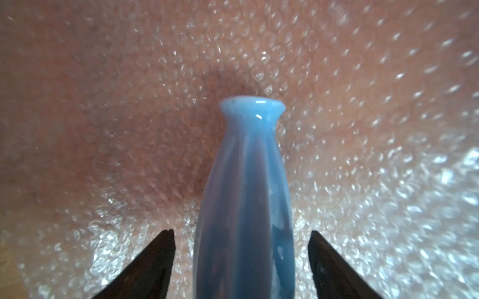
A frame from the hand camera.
- How should I move, left or right, to get my gripper in line with the bubble wrap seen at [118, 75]?
A: left
B: right
- A: left
- Need the vertical delta between the gripper's pointing axis and the bubble wrap in tool coordinates.
A: 3.0 in down
B: 3.0 in up
- B: 3.0 in up
- How much reach is still needed along the approach axis to get level with the bubble wrap?
A: 2.2 in
B: 0.5 in
C: 0.3 in
D: 1.1 in
- A: 2.2 in
